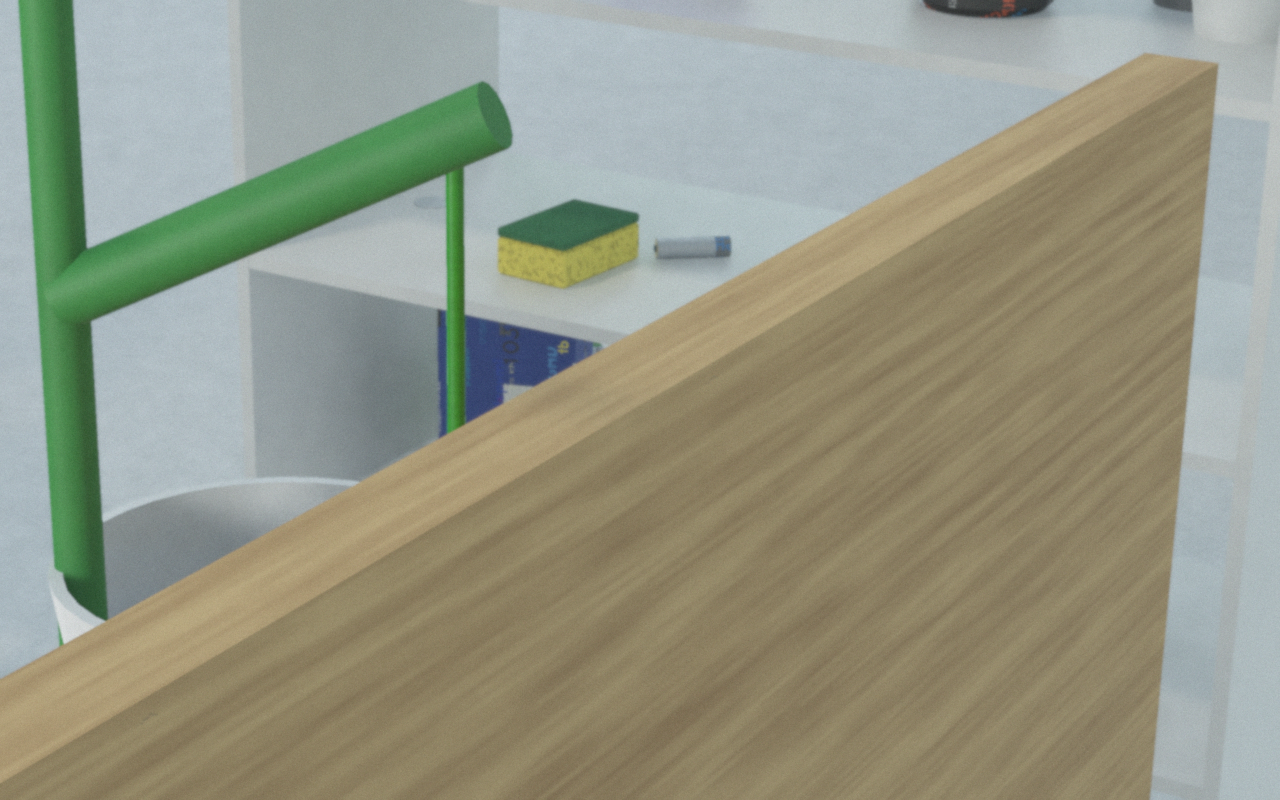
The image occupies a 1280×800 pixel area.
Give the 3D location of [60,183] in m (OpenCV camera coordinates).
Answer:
(-0.114, -0.043, 0.544)

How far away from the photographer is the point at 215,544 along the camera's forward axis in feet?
2.037

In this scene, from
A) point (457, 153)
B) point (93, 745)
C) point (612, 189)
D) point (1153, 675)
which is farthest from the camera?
point (612, 189)

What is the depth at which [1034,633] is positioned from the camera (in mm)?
674

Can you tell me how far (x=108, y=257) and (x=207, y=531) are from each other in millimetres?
93

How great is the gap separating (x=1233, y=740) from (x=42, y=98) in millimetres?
1176

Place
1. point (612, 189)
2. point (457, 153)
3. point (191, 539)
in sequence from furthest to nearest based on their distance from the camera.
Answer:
1. point (612, 189)
2. point (191, 539)
3. point (457, 153)

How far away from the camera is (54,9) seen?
53.2 centimetres

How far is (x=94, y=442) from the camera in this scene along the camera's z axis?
567 millimetres

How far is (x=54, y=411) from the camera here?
0.561 meters

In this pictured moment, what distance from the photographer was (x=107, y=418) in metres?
3.245

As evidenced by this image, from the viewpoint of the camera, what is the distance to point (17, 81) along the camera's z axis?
4.714 m

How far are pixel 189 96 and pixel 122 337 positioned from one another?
1.213 m

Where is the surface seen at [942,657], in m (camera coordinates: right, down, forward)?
(0.068, 0.058, 0.622)

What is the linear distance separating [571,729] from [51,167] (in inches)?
6.33

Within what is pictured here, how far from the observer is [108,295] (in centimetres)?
54.8

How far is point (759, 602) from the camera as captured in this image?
531 mm

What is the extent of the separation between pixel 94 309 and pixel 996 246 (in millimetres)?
194

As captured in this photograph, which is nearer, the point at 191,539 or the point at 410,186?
the point at 410,186

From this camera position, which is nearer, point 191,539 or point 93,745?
point 93,745

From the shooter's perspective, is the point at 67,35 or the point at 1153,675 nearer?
the point at 67,35

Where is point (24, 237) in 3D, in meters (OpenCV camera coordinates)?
(-0.868, -0.229, 3.895)
